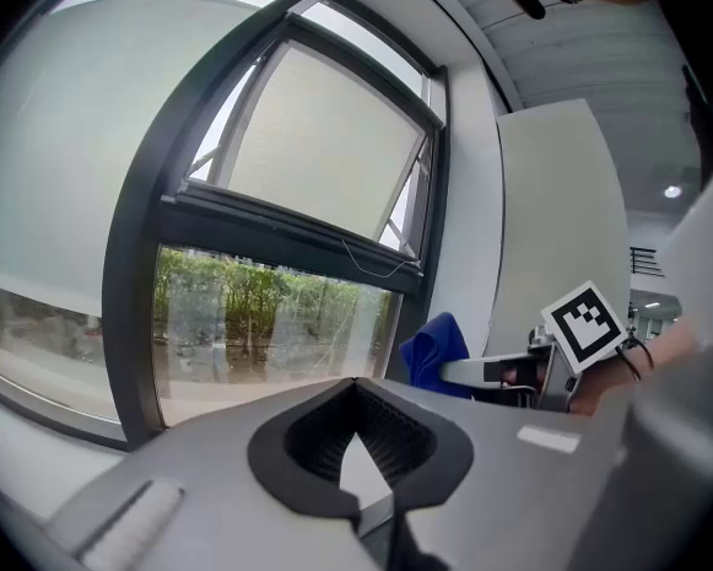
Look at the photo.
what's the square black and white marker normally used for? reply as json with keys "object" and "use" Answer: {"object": "square black and white marker", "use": "letting a camera track position and orientation"}
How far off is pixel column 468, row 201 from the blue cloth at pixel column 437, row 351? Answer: 736 mm
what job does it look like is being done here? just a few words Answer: probably wiping a window
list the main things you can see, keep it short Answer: window, blue cloth, grippers, black and white marker, hedge outside, white wall, ceiling light
